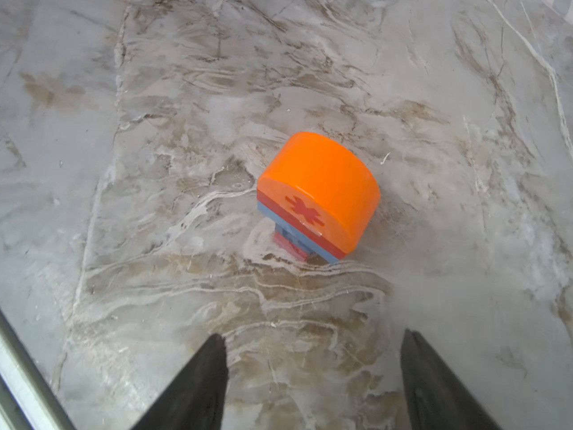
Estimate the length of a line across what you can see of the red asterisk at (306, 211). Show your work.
Physical size ≈ 2.4 cm
Edge pixels: (286, 196), (323, 224)
Apparent size = √((323 - 286)² + (224 - 196)²) = 46 px
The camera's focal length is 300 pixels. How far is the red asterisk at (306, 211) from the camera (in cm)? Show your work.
Distance from the camera = focal length · physical size / apparent size = 300 · 2.4 / 46 = 15.7 cm
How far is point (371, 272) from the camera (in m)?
0.266
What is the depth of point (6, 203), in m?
0.234
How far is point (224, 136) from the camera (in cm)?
28.8
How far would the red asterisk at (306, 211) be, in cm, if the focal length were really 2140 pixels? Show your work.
Distance from the camera = focal length · physical size / apparent size = 2140 · 2.4 / 46 = 111.7 cm
